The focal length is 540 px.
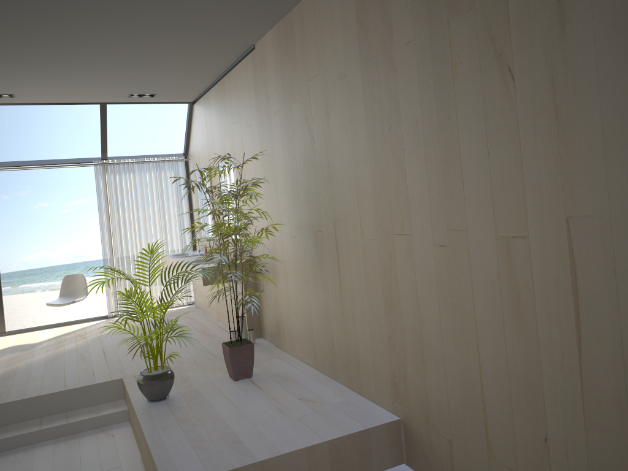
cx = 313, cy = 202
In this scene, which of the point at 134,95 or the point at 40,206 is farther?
the point at 40,206

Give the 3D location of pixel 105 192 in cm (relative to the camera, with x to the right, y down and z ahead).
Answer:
(-277, -13, 719)

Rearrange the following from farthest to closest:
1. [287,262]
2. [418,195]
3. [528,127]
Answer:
1. [287,262]
2. [418,195]
3. [528,127]

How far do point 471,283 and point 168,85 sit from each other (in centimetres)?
462

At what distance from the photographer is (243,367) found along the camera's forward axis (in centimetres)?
414

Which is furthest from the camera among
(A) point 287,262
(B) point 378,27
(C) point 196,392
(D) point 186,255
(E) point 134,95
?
(D) point 186,255

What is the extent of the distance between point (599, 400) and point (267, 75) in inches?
139

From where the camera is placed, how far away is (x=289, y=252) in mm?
4535

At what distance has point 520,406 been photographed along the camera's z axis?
7.56 feet

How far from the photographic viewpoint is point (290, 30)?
13.6ft

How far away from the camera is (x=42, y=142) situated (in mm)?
16230

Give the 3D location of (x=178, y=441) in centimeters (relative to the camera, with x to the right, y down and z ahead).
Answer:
(-78, 138, 314)

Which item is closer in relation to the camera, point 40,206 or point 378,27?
point 378,27

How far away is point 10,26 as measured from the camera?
387 centimetres

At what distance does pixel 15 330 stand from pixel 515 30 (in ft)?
22.6

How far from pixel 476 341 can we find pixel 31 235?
641 inches

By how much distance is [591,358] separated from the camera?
197cm

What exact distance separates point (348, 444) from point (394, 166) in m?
1.57

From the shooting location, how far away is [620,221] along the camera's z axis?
1819 millimetres

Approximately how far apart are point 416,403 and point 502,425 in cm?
68

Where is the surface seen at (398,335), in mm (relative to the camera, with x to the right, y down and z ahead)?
(485, 765, 3125)

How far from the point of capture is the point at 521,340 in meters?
2.27

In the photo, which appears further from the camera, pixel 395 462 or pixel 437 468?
pixel 395 462
